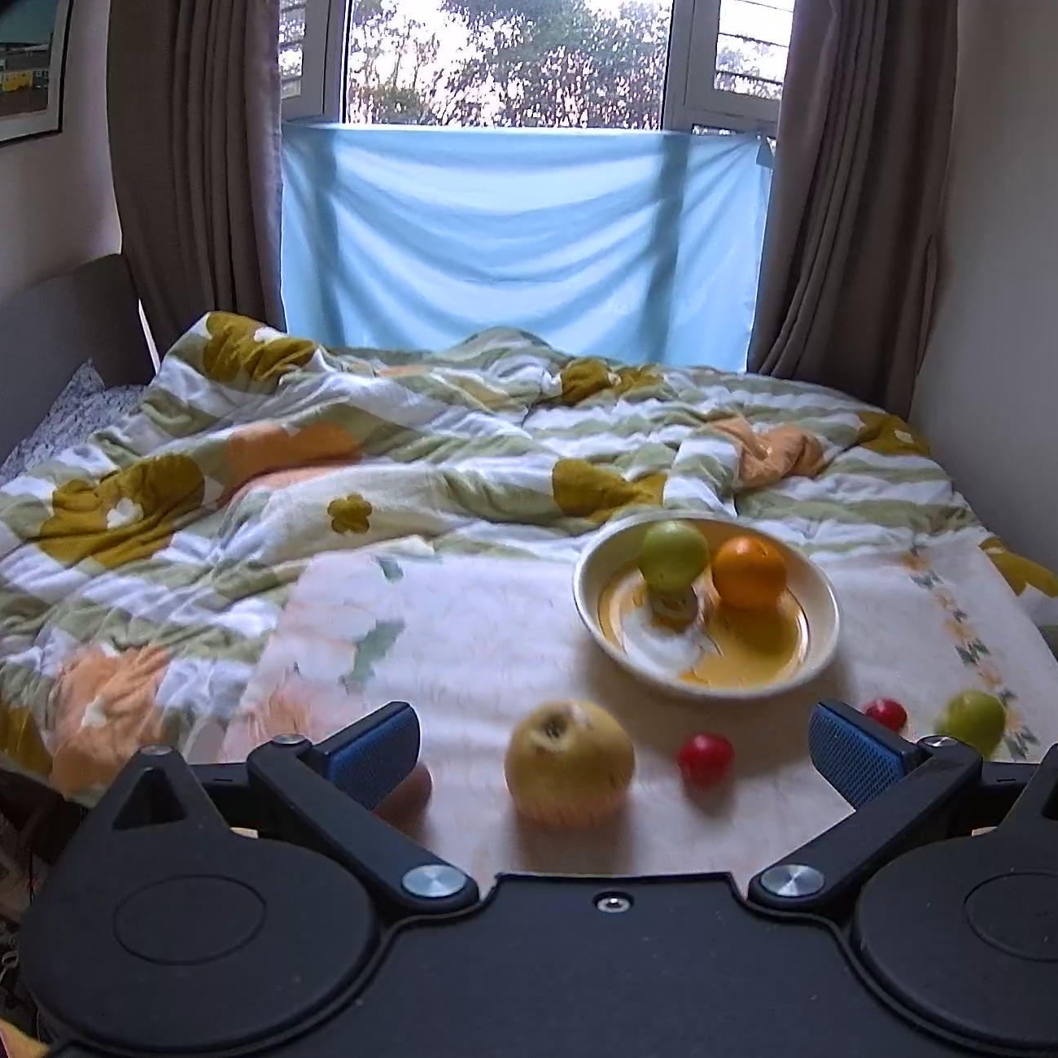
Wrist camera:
Query: If depth keying removed only the more distant of the yellow pear-like fruit near x=570, y=762 and the green apple, would the green apple stay in the picture?
Result: no
Query: If I exchange the positions of the yellow pear-like fruit near x=570, y=762 and the orange near x=749, y=570, which way does the yellow pear-like fruit near x=570, y=762 travel in this photo, right or left?
Result: right
